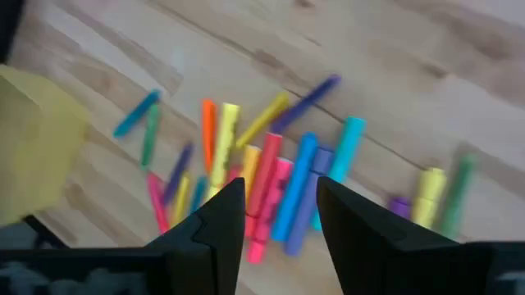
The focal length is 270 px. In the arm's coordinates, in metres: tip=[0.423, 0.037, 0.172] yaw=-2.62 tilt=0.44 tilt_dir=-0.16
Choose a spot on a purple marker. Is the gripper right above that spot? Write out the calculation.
Purple marker: at (321, 164)
Spot straight below the gripper: (329, 151)
Error right in the picture: about -0.007 m
Error up in the picture: about -0.014 m
Picture right, in the arm's axes = (cos(yaw), sin(yaw)) = (cos(-2.62), sin(-2.62)) = (-0.867, -0.498)
Picture up, in the arm's axes = (-sin(yaw), cos(yaw)) = (0.498, -0.867)
Move = error right * picture right + error up * picture up = -0.007 * (-0.867, -0.498) + (-0.014) * (0.498, -0.867) = (-0.001, 0.016) m
Goal = tip + move = (0.423, 0.037) + (-0.001, 0.016) = (0.422, 0.053) m
Length of the move = sqrt((-0.001)^2 + 0.016^2) = 0.016 m
Lined up (within 0.02 m)? 0.016 < 0.02, so yes
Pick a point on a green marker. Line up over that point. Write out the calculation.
Green marker: at (150, 135)
Spot straight below the gripper: (329, 151)
Error right in the picture: about -0.219 m
Error up in the picture: about 0.010 m
Picture right, in the arm's axes = (cos(yaw), sin(yaw)) = (cos(-2.62), sin(-2.62)) = (-0.867, -0.498)
Picture up, in the arm's axes = (-sin(yaw), cos(yaw)) = (0.498, -0.867)
Move = error right * picture right + error up * picture up = -0.219 * (-0.867, -0.498) + 0.010 * (0.498, -0.867) = (0.195, 0.100) m
Goal = tip + move = (0.423, 0.037) + (0.195, 0.100) = (0.618, 0.137) m
Length of the move = sqrt(0.195^2 + 0.100^2) = 0.219 m
Lined up before the move (within 0.02 m)? 0.219 >= 0.02, so no
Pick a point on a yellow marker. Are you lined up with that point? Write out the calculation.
Yellow marker: at (277, 106)
Spot straight below the gripper: (329, 151)
Error right in the picture: about -0.056 m
Error up in the picture: about 0.045 m
Picture right, in the arm's axes = (cos(yaw), sin(yaw)) = (cos(-2.62), sin(-2.62)) = (-0.867, -0.498)
Picture up, in the arm's axes = (-sin(yaw), cos(yaw)) = (0.498, -0.867)
Move = error right * picture right + error up * picture up = -0.056 * (-0.867, -0.498) + 0.045 * (0.498, -0.867) = (0.071, -0.011) m
Goal = tip + move = (0.423, 0.037) + (0.071, -0.011) = (0.494, 0.026) m
Length of the move = sqrt(0.071^2 + (-0.011)^2) = 0.072 m
Lined up (within 0.02 m)? 0.072 >= 0.02, so no
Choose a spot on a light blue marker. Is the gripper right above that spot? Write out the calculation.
Light blue marker: at (356, 124)
Spot straight below the gripper: (329, 151)
Error right in the picture: about 0.024 m
Error up in the picture: about 0.026 m
Picture right, in the arm's axes = (cos(yaw), sin(yaw)) = (cos(-2.62), sin(-2.62)) = (-0.867, -0.498)
Picture up, in the arm's axes = (-sin(yaw), cos(yaw)) = (0.498, -0.867)
Move = error right * picture right + error up * picture up = 0.024 * (-0.867, -0.498) + 0.026 * (0.498, -0.867) = (-0.008, -0.034) m
Goal = tip + move = (0.423, 0.037) + (-0.008, -0.034) = (0.415, 0.003) m
Length of the move = sqrt((-0.008)^2 + (-0.034)^2) = 0.035 m
Lined up (within 0.02 m)? 0.035 >= 0.02, so no
